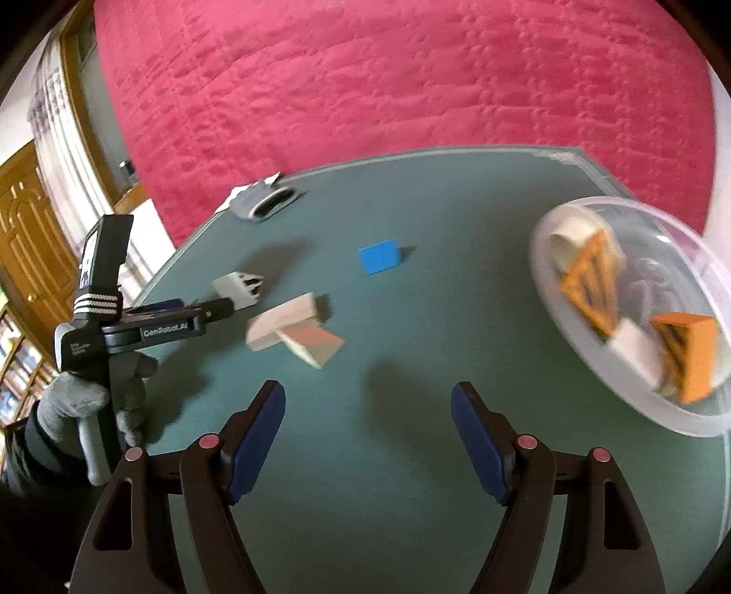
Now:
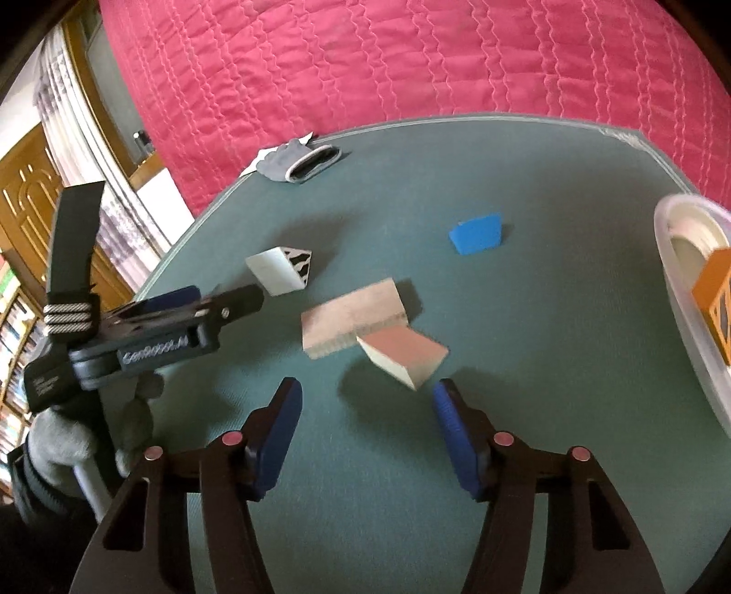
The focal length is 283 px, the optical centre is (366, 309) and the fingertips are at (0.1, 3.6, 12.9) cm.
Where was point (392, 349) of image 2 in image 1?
[305, 340]
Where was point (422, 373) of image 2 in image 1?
[323, 357]
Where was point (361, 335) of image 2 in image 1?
[284, 331]
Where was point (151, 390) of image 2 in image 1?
[147, 370]
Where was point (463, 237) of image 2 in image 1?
[368, 259]
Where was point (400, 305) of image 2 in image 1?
[314, 311]
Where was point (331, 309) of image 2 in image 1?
[268, 315]
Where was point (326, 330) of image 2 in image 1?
[263, 329]
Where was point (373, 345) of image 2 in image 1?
[292, 338]
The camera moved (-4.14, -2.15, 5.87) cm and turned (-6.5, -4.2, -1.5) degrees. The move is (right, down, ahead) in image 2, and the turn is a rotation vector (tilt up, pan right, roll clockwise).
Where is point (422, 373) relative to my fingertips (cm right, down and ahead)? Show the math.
In image 1: (323, 357)
Lens distortion: small
Without the rotation = (323, 357) rotated by (6.5, 4.2, 1.5) degrees = (344, 323)
Parallax in x = 344 - 422 = -78 px
Pixels from centre = 344 - 366 = -22 px
Depth = (focal length * move right - pixels from centre * move ahead) / parallax = (283 * (-4.14) - (-22) * 5.87) / (-78) = (-1171.62 - (-129.14)) / (-78) = -1042.48 / (-78) = 13.4 cm
Right of the camera = (x - centre x) * depth / focal length = (422 - 366) * 13.4 / 283 = 2.7 cm
Down from the camera = (y - centre y) * depth / focal length = (373 - 309) * 13.4 / 283 = 3.0 cm
Offset = (right, down, depth) - fingertips = (2.7, 3.0, 13.4) - (0.1, 3.6, 12.9) = (2.6, -0.6, 0.5) cm
Would the fingertips close on that exact spot? maybe
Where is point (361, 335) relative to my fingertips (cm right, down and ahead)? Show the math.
In image 1: (284, 331)
Lens distortion: small
Without the rotation = (284, 331) rotated by (6.5, 4.2, 1.5) degrees = (306, 297)
Parallax in x = 306 - 361 = -55 px
Pixels from centre = 306 - 366 = -60 px
Depth = (focal length * move right - pixels from centre * move ahead) / parallax = (283 * (-4.14) - (-60) * 5.87) / (-55) = (-1171.62 - (-352.2)) / (-55) = -819.42 / (-55) = 14.9 cm
Right of the camera = (x - centre x) * depth / focal length = (361 - 366) * 14.9 / 283 = -0.3 cm
Down from the camera = (y - centre y) * depth / focal length = (335 - 309) * 14.9 / 283 = 1.4 cm
Offset = (right, down, depth) - fingertips = (-0.3, 1.4, 14.9) - (0.1, 3.6, 12.9) = (-0.4, -2.2, 2.0) cm
Would the fingertips close on that exact spot? no
